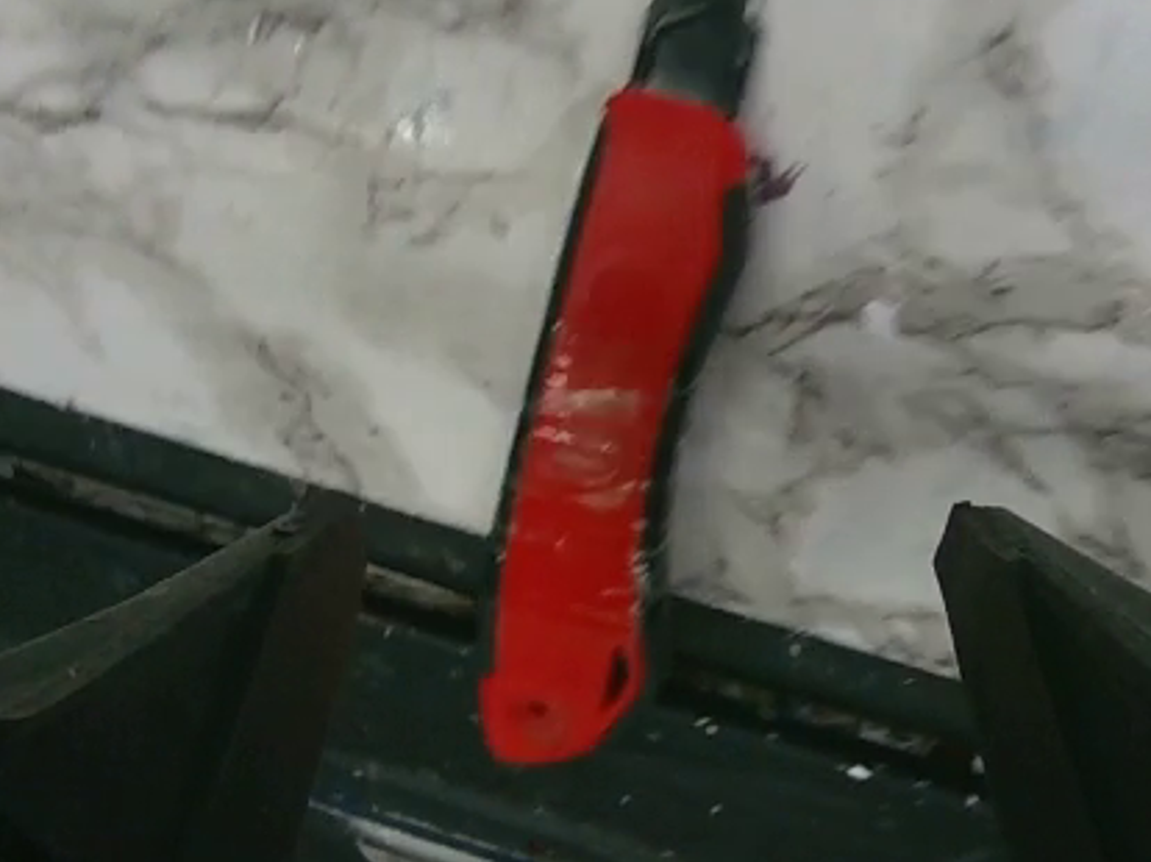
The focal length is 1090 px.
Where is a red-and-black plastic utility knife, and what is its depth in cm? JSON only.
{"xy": [657, 237], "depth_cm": 19.0}
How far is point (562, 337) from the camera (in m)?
0.20
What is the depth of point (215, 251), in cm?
22.9
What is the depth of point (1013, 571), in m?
0.12
